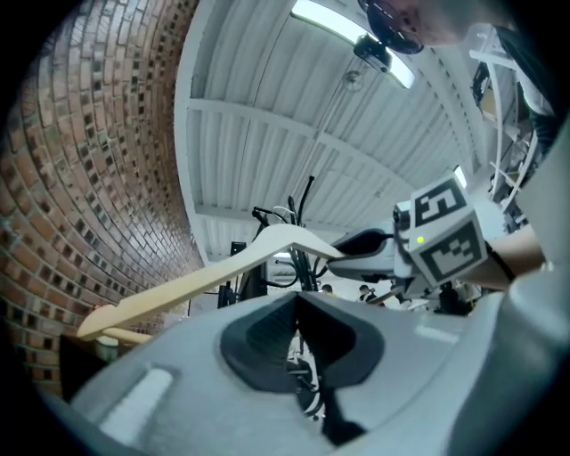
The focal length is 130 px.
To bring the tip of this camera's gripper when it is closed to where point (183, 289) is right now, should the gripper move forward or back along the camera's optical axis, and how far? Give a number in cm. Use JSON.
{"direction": "back", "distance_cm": 1.9}

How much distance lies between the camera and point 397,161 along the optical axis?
162.0cm

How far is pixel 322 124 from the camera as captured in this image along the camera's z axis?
1.116 metres

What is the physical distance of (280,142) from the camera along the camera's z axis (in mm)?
1350

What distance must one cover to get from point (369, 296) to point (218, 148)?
321.0cm

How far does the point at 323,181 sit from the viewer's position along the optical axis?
181.8cm

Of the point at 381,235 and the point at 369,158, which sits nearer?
the point at 381,235

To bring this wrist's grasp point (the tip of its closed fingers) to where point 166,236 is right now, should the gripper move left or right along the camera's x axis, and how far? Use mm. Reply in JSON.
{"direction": "left", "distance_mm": 1138}

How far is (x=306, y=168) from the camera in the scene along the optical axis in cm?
164.0

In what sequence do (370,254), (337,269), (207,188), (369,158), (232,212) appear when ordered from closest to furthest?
1. (370,254)
2. (337,269)
3. (369,158)
4. (207,188)
5. (232,212)

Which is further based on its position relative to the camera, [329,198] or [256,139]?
[329,198]

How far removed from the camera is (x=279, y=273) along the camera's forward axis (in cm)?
411.5

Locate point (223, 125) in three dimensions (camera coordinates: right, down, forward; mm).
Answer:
(-688, -1041, 1089)

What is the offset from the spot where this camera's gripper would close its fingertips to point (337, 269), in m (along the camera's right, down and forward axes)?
(0.059, 0.007, 0.069)

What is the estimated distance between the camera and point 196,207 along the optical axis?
1.776 metres

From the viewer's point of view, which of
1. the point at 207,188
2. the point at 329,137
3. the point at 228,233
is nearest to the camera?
the point at 329,137

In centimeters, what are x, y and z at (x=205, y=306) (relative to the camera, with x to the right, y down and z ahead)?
(-115.2, 108.6, 147.6)

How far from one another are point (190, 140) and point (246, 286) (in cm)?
161.7

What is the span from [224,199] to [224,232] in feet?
2.497

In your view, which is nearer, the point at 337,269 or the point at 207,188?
the point at 337,269

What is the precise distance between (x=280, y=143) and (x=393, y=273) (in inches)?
62.77

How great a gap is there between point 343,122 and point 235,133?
1.178m

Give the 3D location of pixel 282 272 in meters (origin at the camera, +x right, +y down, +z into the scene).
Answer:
(-0.243, 1.436, 4.104)

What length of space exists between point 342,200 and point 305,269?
2049mm

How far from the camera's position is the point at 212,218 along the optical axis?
1.863 meters

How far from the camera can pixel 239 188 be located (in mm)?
1727

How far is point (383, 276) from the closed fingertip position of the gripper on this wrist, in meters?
0.108
